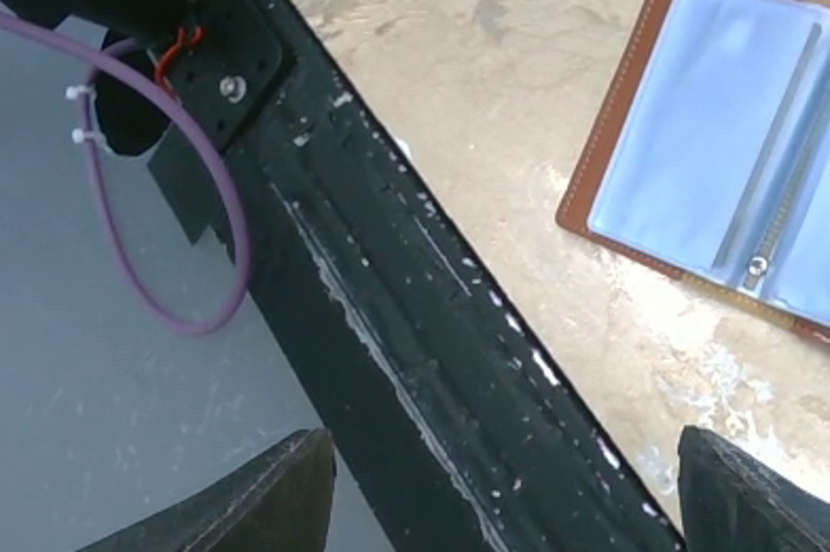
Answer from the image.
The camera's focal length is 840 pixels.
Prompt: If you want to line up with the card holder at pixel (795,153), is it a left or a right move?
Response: From the hand's current position, the card holder at pixel (795,153) is to the right.

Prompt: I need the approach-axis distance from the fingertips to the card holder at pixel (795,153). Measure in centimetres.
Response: Depth-wise, along the approach, the card holder at pixel (795,153) lies in front of the fingers by 13.9 cm.

